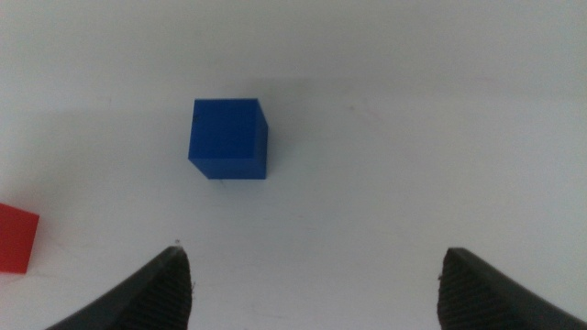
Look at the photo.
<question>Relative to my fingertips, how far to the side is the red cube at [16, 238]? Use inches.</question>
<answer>About 8.8 inches to the left, I think.</answer>
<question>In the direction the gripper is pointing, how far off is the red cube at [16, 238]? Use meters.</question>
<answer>Still 0.184 meters.</answer>
